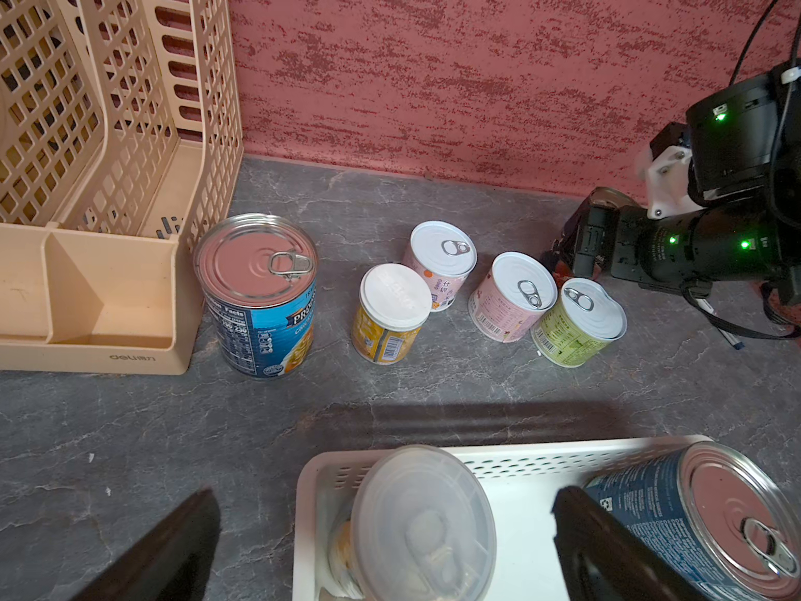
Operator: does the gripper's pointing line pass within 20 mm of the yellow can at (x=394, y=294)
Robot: No.
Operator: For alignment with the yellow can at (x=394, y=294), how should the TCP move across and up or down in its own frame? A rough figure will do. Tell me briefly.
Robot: The gripper should go 8 mm right and 42 mm down.
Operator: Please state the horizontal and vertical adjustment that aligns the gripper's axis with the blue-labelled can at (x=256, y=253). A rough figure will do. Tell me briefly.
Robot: The offset is 97 mm left and 4 mm up.
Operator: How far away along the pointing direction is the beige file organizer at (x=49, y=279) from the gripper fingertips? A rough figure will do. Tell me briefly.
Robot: 169 mm.
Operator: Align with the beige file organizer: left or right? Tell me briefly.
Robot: For the beige file organizer, it's left.
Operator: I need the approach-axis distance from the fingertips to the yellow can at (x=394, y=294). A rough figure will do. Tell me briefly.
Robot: 221 mm more.
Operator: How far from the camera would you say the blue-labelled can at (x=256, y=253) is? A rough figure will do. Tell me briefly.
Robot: It's about 262 mm away.
